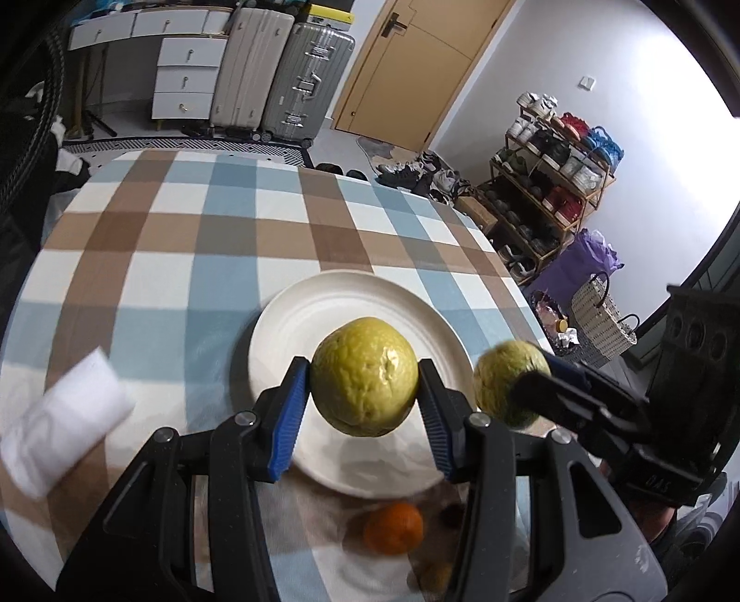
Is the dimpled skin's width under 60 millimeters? yes
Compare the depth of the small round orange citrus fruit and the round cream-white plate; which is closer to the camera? small round orange citrus fruit
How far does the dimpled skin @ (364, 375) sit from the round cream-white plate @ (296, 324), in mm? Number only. 140
